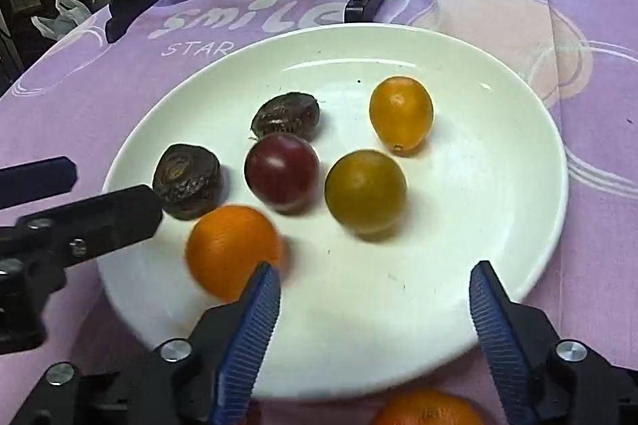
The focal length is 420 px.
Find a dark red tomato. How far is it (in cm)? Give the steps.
Position in the image: (283, 173)
Opposite edges: (282, 132), (282, 213)
Size in pixels = 213 - 132 = 81 px
Physical size: about 4.1 cm
Depth = focal length * physical size / size in pixels = 420 * 4.1 / 81 = 21.3 cm
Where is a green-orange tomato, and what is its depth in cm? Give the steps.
Position in the image: (365, 191)
Opposite edges: (361, 236), (369, 149)
Size in pixels = sqrt((369 - 361)^2 + (236 - 149)^2) = 87 px
Physical size: about 3.9 cm
Depth = focal length * physical size / size in pixels = 420 * 3.9 / 87 = 18.8 cm
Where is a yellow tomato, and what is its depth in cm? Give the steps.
Position in the image: (401, 113)
Opposite edges: (382, 80), (422, 146)
Size in pixels = sqrt((422 - 382)^2 + (146 - 80)^2) = 77 px
Physical size: about 4.2 cm
Depth = focal length * physical size / size in pixels = 420 * 4.2 / 77 = 22.9 cm
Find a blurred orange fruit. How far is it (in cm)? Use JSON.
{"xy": [233, 250], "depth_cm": 15.9}
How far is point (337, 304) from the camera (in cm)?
18.0
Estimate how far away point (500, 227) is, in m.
0.191
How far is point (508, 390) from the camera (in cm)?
8.1
